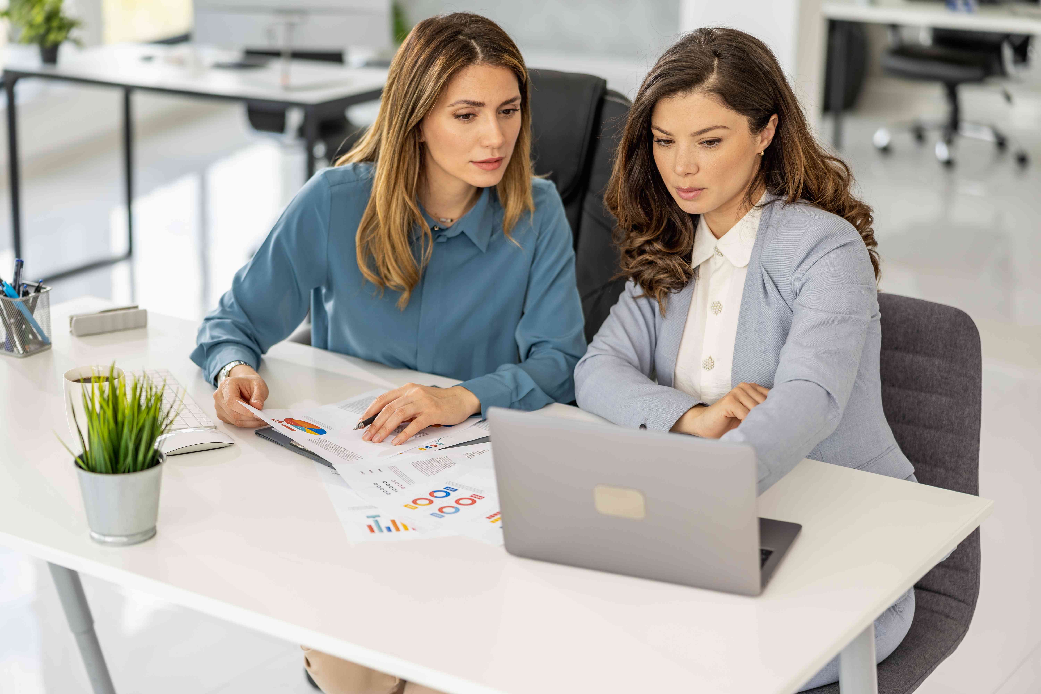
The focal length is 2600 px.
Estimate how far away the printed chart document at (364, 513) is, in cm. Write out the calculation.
Edges: (316, 467), (423, 537)
Real size ≈ 19.5 cm
Size in pixels = √((423 − 316)² + (537 − 467)²) = 128 px
Depth = focal length × real size ÷ size in pixels = 2600 × 19.5 ÷ 128 = 396.1 cm
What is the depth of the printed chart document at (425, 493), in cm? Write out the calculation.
Edges: (338, 514), (497, 492)
Real size ≈ 25.0 cm
Size in pixels = √((497 − 338)² + (514 − 492)²) = 161 px
Depth = focal length × real size ÷ size in pixels = 2600 × 25.0 ÷ 161 = 403.7 cm
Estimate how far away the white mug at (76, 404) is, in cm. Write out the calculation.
Edges: (119, 368), (75, 444)
Real size ≈ 13.8 cm
Size in pixels = √((119 − 75)² + (444 − 368)²) = 88 px
Depth = focal length × real size ÷ size in pixels = 2600 × 13.8 ÷ 88 = 407.7 cm
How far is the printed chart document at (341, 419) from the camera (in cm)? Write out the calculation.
Edges: (243, 405), (487, 434)
Real size ≈ 40.0 cm
Size in pixels = √((487 − 243)² + (434 − 405)²) = 246 px
Depth = focal length × real size ÷ size in pixels = 2600 × 40.0 ÷ 246 = 422.8 cm
